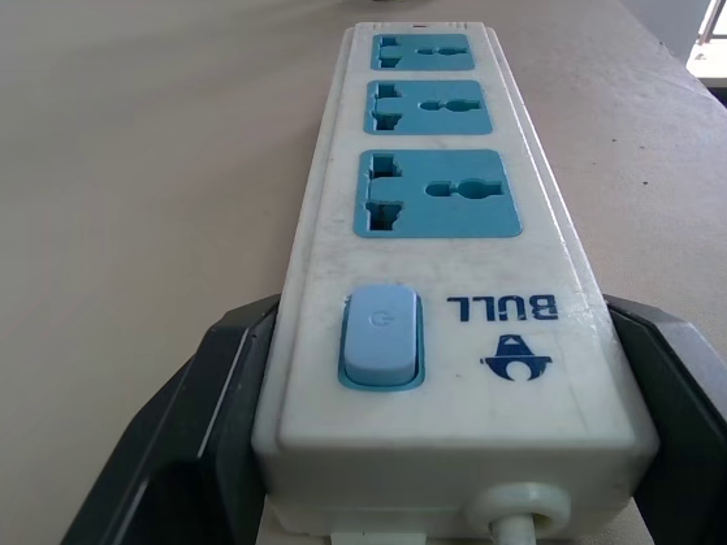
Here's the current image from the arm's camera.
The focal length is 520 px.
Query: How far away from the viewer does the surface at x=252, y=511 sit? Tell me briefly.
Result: It's about 76 mm away.
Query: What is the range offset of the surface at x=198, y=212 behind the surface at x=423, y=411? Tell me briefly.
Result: Around 91 mm deeper.
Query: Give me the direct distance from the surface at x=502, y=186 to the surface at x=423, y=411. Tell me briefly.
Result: 58 mm or so.
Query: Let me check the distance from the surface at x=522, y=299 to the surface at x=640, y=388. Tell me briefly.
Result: Around 22 mm, point to point.
